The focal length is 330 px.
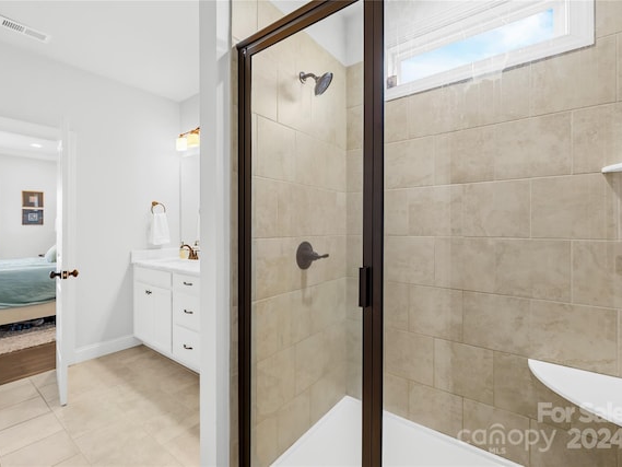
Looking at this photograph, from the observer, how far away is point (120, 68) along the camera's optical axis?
2.82m

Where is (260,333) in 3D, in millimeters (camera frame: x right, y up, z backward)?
(-216, -424, -1380)

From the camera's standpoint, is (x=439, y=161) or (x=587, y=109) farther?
(x=439, y=161)

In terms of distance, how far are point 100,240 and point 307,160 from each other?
8.47ft

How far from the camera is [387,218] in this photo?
1.18 metres

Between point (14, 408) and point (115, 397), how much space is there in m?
0.59

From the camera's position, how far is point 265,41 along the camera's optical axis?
4.27 feet

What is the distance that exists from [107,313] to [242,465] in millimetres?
2285

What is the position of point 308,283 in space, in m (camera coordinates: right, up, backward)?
(-0.01, -0.20, -1.30)

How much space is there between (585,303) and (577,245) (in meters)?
0.23

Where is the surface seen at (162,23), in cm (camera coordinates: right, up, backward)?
(-105, 148, -226)

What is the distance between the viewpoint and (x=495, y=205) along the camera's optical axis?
4.86 feet

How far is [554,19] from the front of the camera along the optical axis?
1.33 metres

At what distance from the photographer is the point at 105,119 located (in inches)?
117

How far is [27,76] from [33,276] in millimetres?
2401

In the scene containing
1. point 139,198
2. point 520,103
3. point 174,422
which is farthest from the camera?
point 139,198

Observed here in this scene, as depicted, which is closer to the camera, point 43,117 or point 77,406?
point 77,406

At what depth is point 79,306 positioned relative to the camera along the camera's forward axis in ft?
9.30

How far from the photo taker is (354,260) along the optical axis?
45.5 inches

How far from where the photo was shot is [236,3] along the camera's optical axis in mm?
1325

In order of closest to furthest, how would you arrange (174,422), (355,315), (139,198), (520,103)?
(355,315), (520,103), (174,422), (139,198)

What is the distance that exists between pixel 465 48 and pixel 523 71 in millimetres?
281

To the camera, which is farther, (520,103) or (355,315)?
(520,103)
